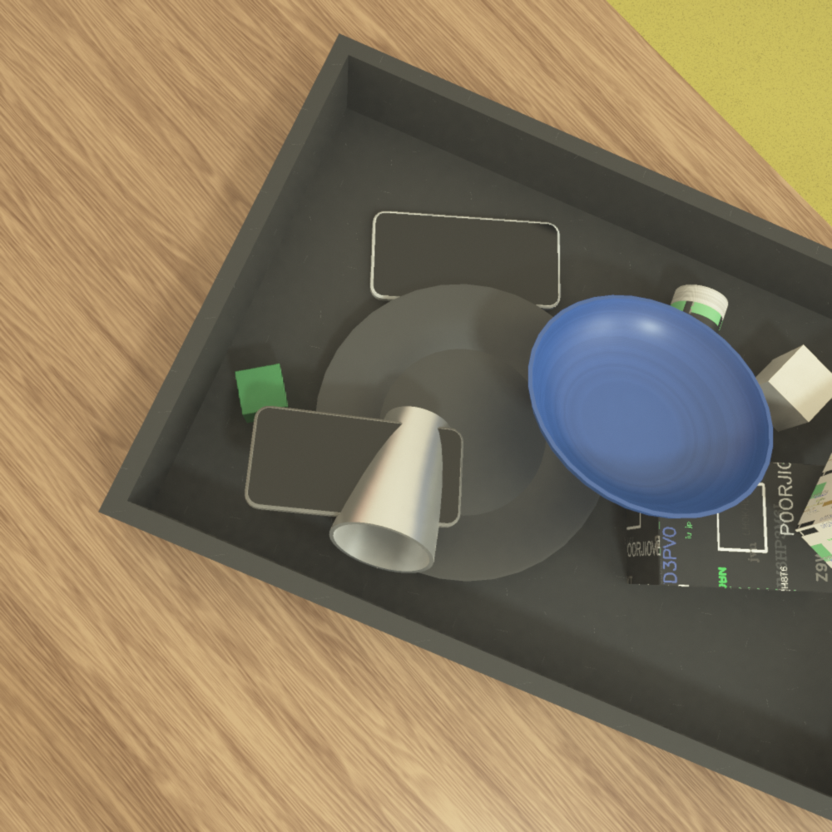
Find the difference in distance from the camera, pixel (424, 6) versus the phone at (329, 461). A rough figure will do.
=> about 16 centimetres
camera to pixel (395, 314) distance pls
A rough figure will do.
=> about 64 centimetres
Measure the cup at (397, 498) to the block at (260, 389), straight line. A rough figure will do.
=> about 14 centimetres
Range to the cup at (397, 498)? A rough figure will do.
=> about 54 centimetres
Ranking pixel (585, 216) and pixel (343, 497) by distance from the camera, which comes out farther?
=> pixel (585, 216)
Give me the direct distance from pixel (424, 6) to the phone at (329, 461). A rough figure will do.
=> about 43 centimetres
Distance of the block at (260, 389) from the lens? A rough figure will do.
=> about 60 centimetres
